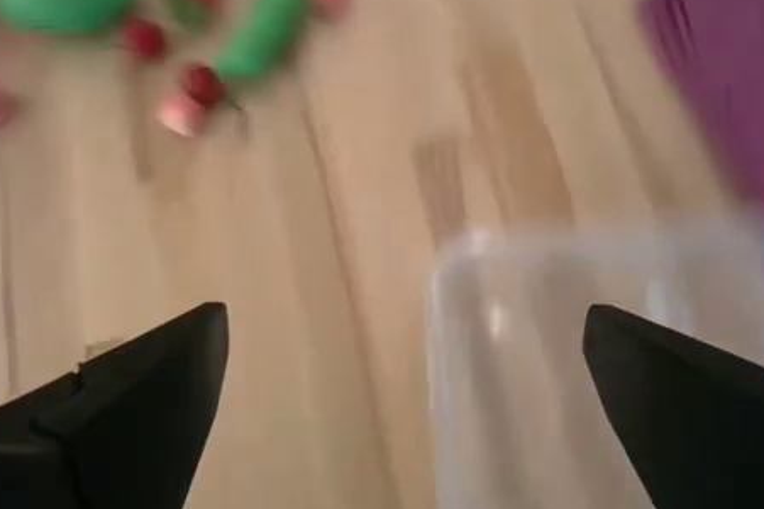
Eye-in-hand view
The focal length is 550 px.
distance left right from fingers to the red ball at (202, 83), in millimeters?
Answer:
left by 108 mm
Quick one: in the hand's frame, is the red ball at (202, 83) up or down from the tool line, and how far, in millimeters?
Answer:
up by 26 mm
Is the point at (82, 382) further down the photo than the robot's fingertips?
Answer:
yes
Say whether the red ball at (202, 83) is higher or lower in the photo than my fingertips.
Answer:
higher
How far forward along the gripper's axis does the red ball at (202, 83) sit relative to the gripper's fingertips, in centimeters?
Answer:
about 25.2 cm
